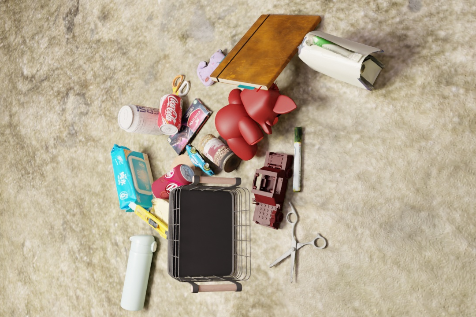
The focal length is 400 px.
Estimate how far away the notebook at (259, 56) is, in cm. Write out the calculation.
Endpoints: (211, 78), (320, 17)
Actual size ≈ 28.6 cm
Apparent size = √((320 - 211)² + (78 - 17)²) = 125 px
Depth = focal length · actual size / apparent size = 400 · 28.6 / 125 = 91.5 cm
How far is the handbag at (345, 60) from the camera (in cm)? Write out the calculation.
Endpoints: (298, 46), (380, 71)
Actual size ≈ 16.8 cm
Apparent size = √((380 - 298)² + (71 - 46)²) = 86 px
Depth = focal length · actual size / apparent size = 400 · 16.8 / 86 = 78.1 cm
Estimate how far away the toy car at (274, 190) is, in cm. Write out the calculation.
Endpoints: (277, 152), (262, 225)
Actual size ≈ 16.6 cm
Apparent size = √((277 - 262)² + (225 - 152)²) = 75 px
Depth = focal length · actual size / apparent size = 400 · 16.6 / 75 = 88.5 cm
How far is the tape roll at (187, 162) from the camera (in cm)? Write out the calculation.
Endpoints: (170, 164), (202, 172)
Actual size ≈ 8.8 cm
Apparent size = √((202 - 170)² + (172 - 164)²) = 33 px
Depth = focal length · actual size / apparent size = 400 · 8.8 / 33 = 106.7 cm
